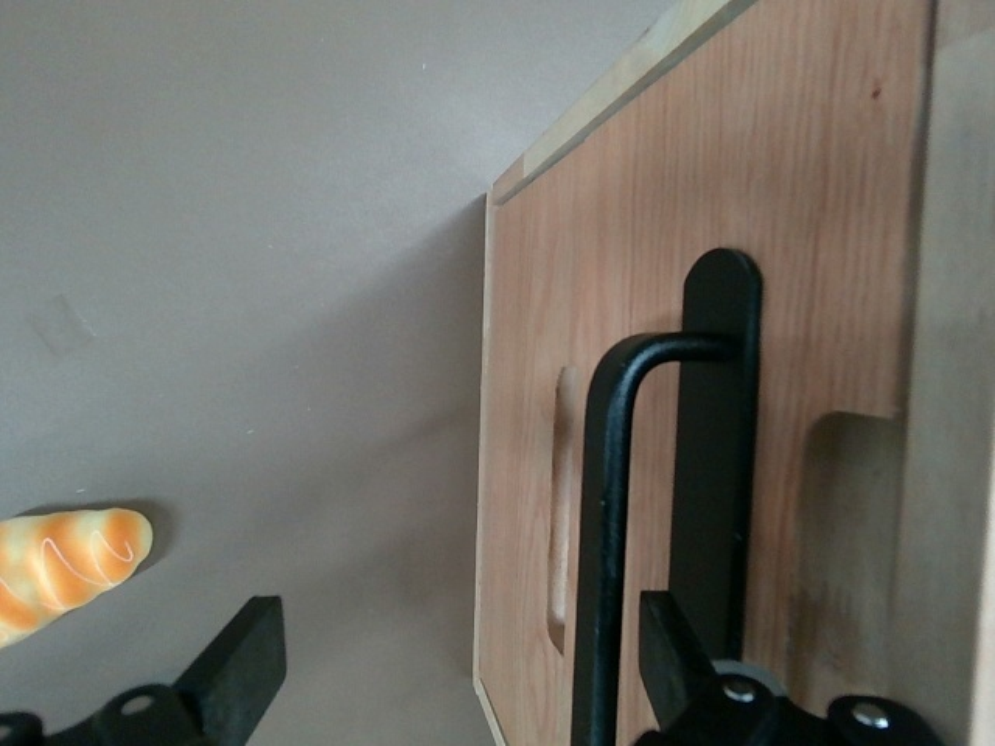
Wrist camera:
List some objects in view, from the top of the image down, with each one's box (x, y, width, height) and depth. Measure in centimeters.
black door handle: [571, 249, 191, 497], 14.4 cm
toy bread: [0, 508, 152, 140], 31.1 cm

